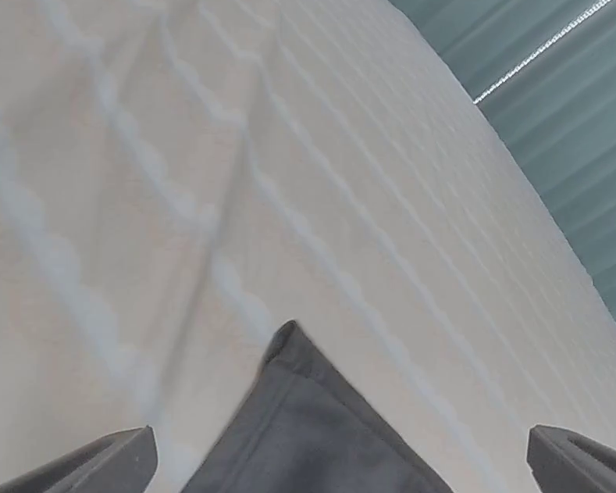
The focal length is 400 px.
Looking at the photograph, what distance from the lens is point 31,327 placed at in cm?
13.4

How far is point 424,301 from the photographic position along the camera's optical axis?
0.322m

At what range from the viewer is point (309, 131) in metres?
0.336

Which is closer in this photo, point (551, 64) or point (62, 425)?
point (62, 425)

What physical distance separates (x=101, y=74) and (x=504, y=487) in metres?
0.401

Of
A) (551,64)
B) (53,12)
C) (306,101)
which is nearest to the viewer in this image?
(53,12)

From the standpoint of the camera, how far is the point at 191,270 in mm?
193

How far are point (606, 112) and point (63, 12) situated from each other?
1.462 m

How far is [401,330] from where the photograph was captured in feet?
0.924

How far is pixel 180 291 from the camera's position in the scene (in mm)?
184

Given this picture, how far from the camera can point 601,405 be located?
0.537 metres

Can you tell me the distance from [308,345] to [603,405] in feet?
2.081

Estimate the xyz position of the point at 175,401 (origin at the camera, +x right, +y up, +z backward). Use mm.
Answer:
(-55, -63, -157)

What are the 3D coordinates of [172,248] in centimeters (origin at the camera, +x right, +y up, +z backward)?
(-6.6, -0.1, -19.3)

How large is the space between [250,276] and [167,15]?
0.220m

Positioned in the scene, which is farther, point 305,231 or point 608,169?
point 608,169

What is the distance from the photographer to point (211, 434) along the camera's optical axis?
16.0cm

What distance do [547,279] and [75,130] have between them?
2.342ft

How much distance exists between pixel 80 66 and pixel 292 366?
203mm

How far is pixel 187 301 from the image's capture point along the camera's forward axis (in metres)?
0.184

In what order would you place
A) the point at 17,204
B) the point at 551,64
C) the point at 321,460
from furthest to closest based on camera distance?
the point at 551,64
the point at 321,460
the point at 17,204

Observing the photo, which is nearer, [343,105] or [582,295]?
[343,105]

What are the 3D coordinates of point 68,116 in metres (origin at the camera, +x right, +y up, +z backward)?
(-0.124, 0.066, -0.187)
